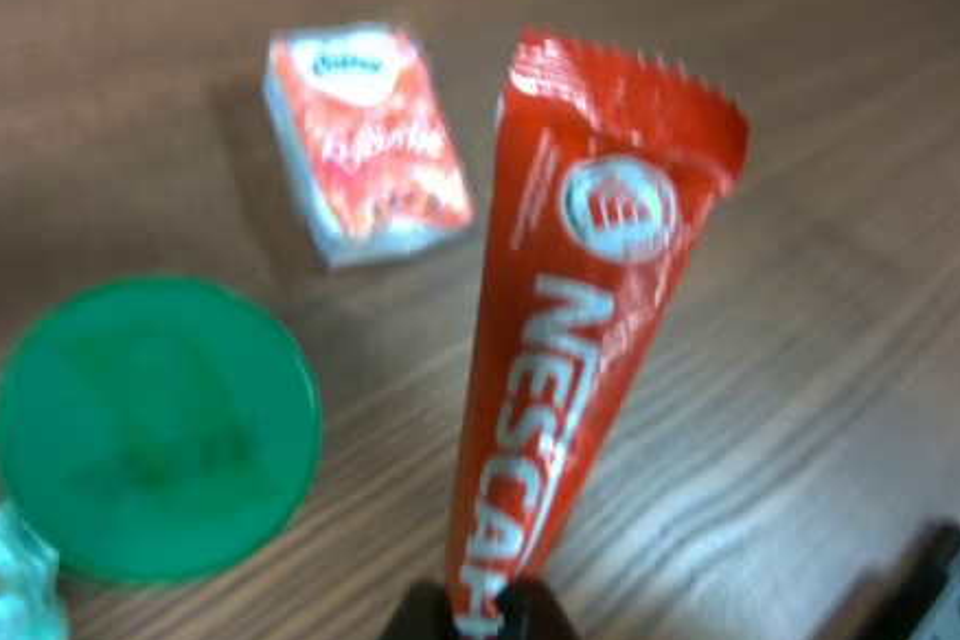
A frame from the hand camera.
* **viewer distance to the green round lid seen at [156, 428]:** 6 inches.
